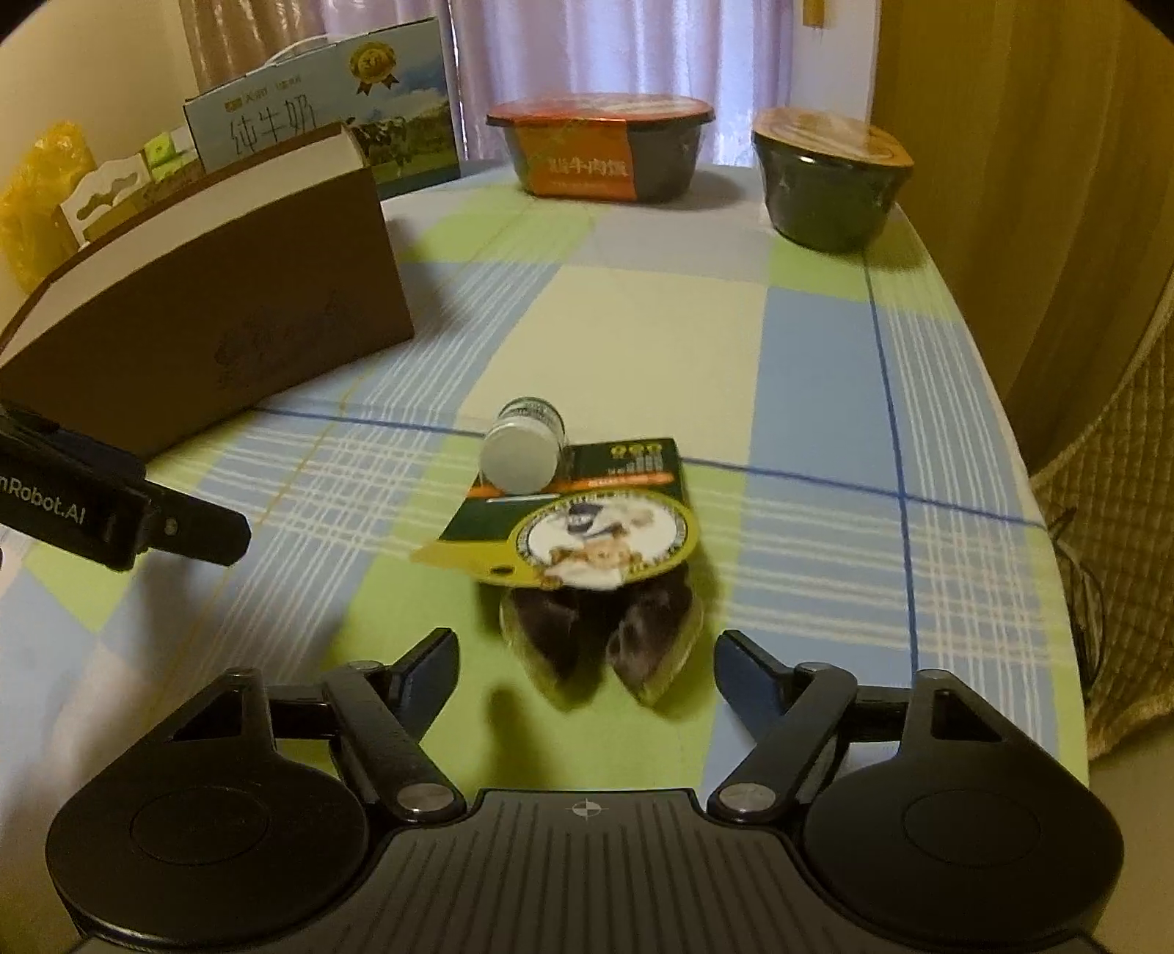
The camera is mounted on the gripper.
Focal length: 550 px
[INFO] the small white-capped bottle @ (x=523, y=445) breadth (cm): 3.2
[INFO] nearest pick (the small white-capped bottle @ (x=523, y=445), the box @ (x=381, y=81)): small white-capped bottle
[INFO] line length the box @ (x=381, y=81) to the small white-capped bottle @ (x=523, y=445) (cm): 48.6
